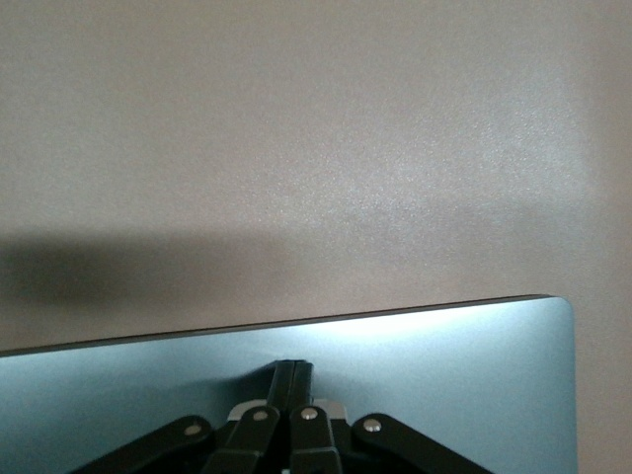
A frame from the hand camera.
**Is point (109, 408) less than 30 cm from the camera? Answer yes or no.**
Yes.

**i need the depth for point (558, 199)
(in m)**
0.189 m.

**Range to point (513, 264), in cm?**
Its depth is about 18.6 cm.

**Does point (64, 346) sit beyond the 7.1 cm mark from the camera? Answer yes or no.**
Yes.

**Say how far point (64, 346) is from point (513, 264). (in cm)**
Roughly 20.1 cm in a straight line.

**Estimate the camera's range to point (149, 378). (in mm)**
Its depth is about 154 mm.

